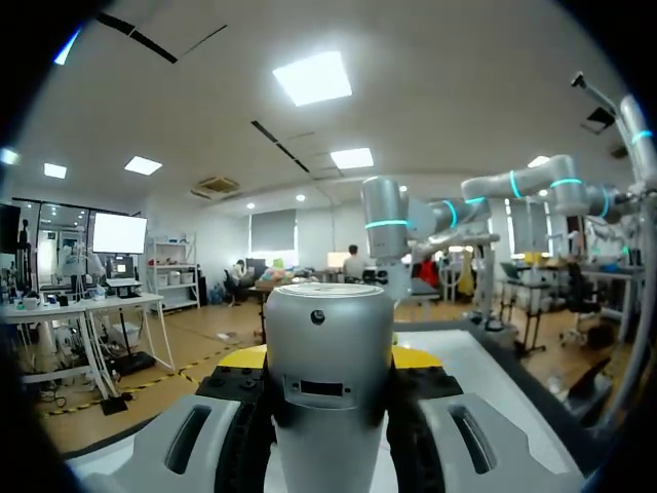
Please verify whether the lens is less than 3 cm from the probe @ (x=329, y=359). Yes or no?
no
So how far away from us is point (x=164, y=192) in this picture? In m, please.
3.593
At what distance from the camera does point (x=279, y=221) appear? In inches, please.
215.4
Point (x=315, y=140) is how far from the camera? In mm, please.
2686
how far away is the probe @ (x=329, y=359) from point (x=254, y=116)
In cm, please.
266.0
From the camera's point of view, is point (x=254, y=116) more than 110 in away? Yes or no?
no
